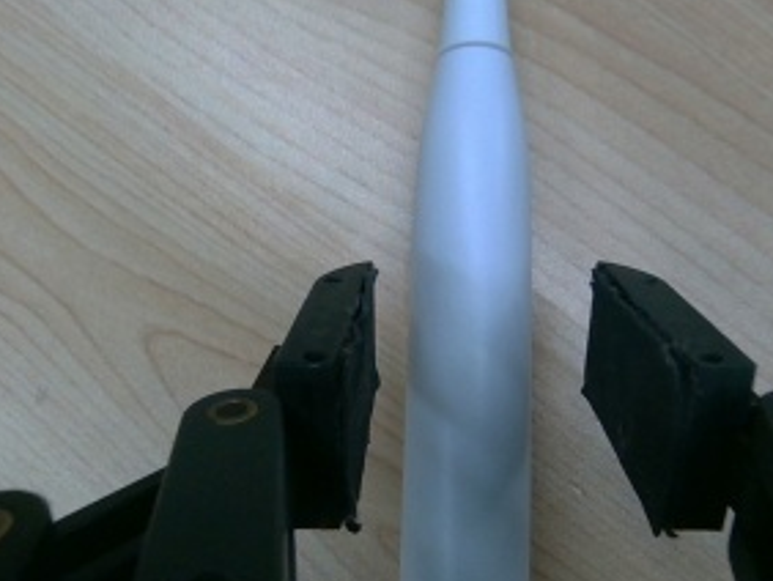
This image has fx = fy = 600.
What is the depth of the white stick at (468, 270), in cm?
11.9
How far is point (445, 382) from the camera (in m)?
0.112
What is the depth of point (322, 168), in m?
0.137
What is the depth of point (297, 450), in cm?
7.4
